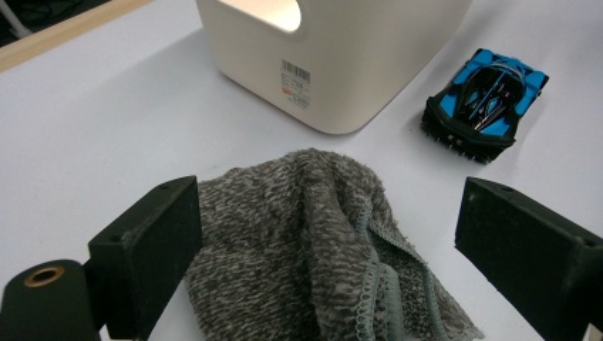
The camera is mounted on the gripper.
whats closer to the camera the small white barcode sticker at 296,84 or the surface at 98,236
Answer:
Closer: the surface at 98,236
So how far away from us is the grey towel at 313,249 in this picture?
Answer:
Maybe 12.7 centimeters.
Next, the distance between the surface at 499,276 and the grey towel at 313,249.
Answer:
About 6.6 centimeters apart.
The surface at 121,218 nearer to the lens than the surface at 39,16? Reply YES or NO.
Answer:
YES
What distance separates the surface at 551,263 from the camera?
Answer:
About 6.9 centimeters from the camera.
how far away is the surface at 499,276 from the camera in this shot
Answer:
Roughly 8.3 centimeters from the viewpoint.
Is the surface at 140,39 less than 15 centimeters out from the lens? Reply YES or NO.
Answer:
NO
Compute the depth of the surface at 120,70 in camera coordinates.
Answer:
Somewhere near 31.1 centimeters.
